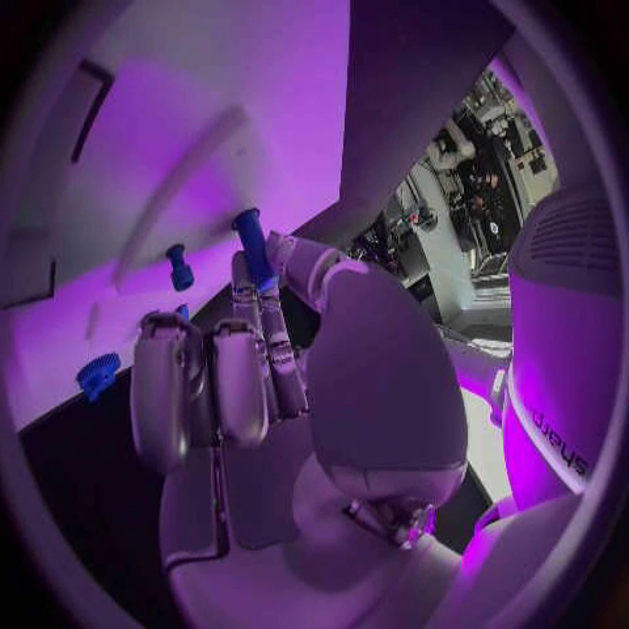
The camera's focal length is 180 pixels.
Seen from the camera, of the point at (x=274, y=163) and the point at (x=399, y=164) the further one is the point at (x=399, y=164).
Seen from the camera, of the point at (x=406, y=269) and the point at (x=329, y=161) the further one is the point at (x=406, y=269).
Seen from the camera, of the point at (x=355, y=182) and the point at (x=155, y=265) the further one is the point at (x=355, y=182).
In camera coordinates, the point at (x=376, y=228) has a depth of 58 cm.
Straight-line distance, the point at (x=376, y=228) to the point at (x=399, y=164): 42 cm.
